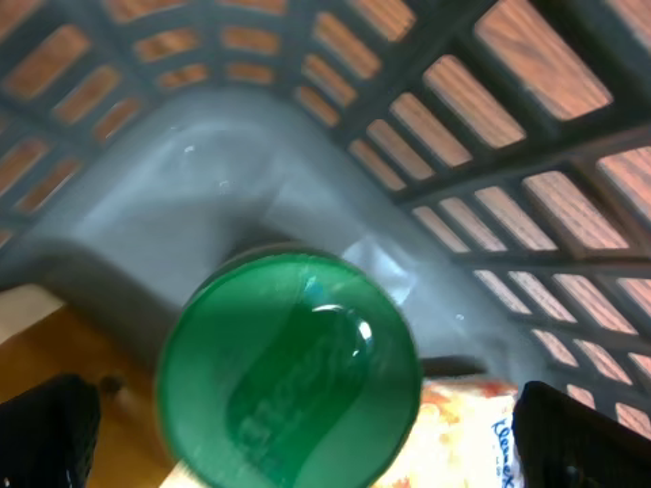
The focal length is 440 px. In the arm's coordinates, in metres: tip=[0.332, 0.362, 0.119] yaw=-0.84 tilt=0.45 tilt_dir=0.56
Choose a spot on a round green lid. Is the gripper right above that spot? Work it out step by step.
Round green lid: pixel (290, 373)
Spot straight below the gripper: (294, 384)
Error right in the picture ≈ 0.000 m
Error up in the picture ≈ 0.003 m
Picture right, in the arm's axes = (cos(yaw), sin(yaw)) = (cos(-0.84), sin(-0.84)) = (0.667, -0.745)
Picture up, in the arm's axes = (-sin(yaw), cos(yaw)) = (0.745, 0.667)
Move = error right × picture right + error up × picture up = 0.000 × (0.667, -0.745) + 0.003 × (0.745, 0.667) = (0.002, 0.002) m
New position = tip + move = (0.332, 0.362) + (0.002, 0.002) = (0.334, 0.364) m
Distance to move = √(0.002² + 0.002²) = 0.003 m
Lined up (within 0.02 m)? 0.003 < 0.02, so yes
